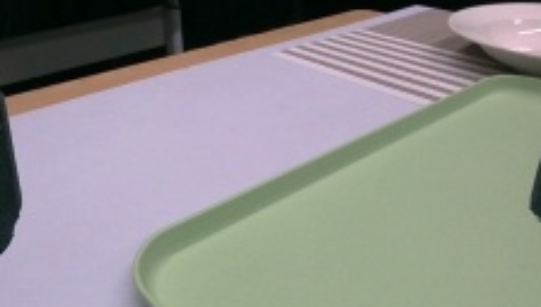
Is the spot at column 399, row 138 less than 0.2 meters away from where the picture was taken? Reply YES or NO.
NO
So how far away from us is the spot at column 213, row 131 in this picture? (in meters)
0.402 meters
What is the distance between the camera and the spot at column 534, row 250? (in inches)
10.7 inches
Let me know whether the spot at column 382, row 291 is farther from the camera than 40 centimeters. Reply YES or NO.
NO
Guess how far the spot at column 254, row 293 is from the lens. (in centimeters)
24.6 centimeters
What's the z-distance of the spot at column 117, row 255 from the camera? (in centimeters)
27.5 centimeters
